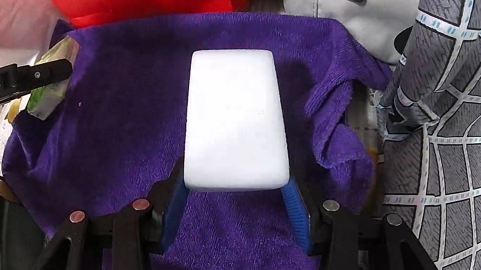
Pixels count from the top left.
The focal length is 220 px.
Would the white sponge block at (236, 148) go between two walls 0.1 m apart? Reply YES or NO.

YES

Estimate the real-world distance between the purple towel at (234, 268) and the white sponge block at (236, 148). Reply in plain English.

They're about 0.077 m apart.

